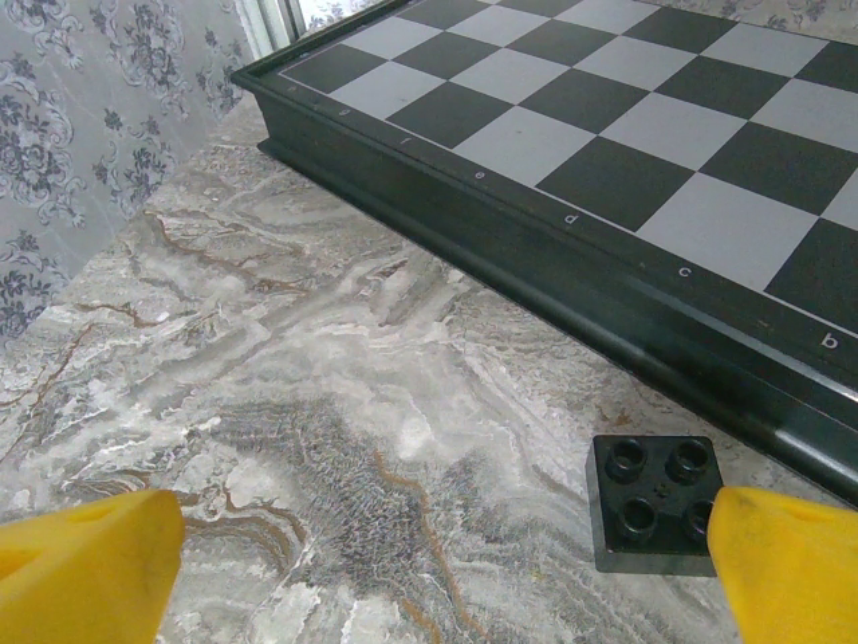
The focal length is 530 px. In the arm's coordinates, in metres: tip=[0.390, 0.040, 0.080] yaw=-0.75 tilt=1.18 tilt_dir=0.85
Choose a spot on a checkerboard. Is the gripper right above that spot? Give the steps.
Checkerboard: at (692, 133)
Where the gripper would land: (461, 611)
Gap right in the picture ~ 0.093 m
Gap up in the picture ~ 0.148 m
Picture right, in the arm's axes = (cos(yaw), sin(yaw)) = (cos(-0.75), sin(-0.75)) = (0.732, -0.682)
Picture up, in the arm's axes = (-sin(yaw), cos(yaw)) = (0.682, 0.732)
Move = gap right * picture right + gap up * picture up = 0.093 * (0.732, -0.682) + 0.148 * (0.682, 0.732) = (0.169, 0.045) m
Target = tip + move = (0.390, 0.040) + (0.169, 0.045) = (0.559, 0.085) m
Distance to move = sqrt(0.169**2 + 0.045**2) = 0.175 m
Lined up (within 0.02 m)? 0.175 >= 0.02, so no
